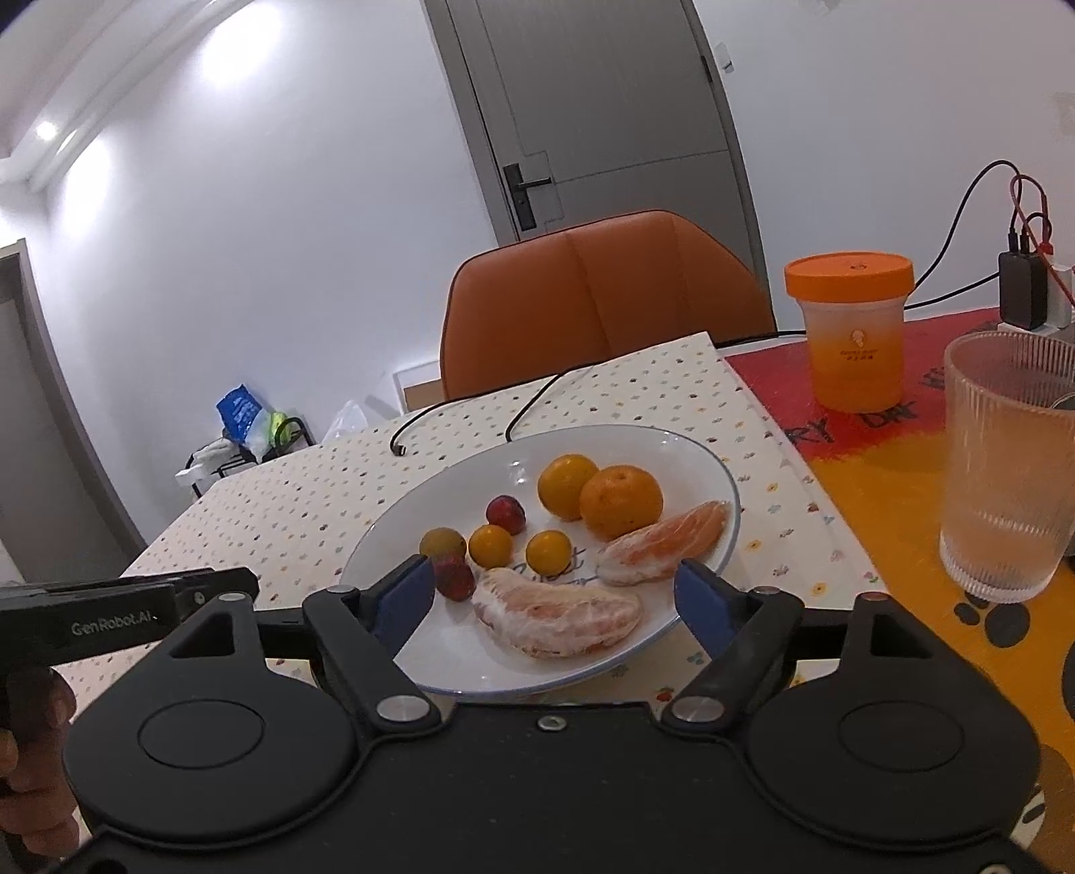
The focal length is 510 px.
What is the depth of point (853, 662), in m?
0.061
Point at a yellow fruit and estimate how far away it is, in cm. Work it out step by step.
Location: (550, 550)
Edge pixels: (525, 553), (572, 553)
Apparent size = 572 - 525 = 47 px
Physical size: about 2.4 cm
Distance from the camera = focal length * physical size / apparent size = 510 * 2.4 / 47 = 26.0 cm
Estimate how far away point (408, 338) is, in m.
1.768
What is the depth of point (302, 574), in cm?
33.2
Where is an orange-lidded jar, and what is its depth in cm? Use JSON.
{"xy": [852, 296], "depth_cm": 27.8}
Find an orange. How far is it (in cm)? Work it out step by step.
Location: (621, 499)
Edge pixels: (581, 514), (658, 484)
Apparent size = sqrt((658 - 581)^2 + (514 - 484)^2) = 83 px
Physical size: about 4.3 cm
Distance from the camera = focal length * physical size / apparent size = 510 * 4.3 / 83 = 26.4 cm
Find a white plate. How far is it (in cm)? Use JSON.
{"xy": [453, 657], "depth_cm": 21.9}
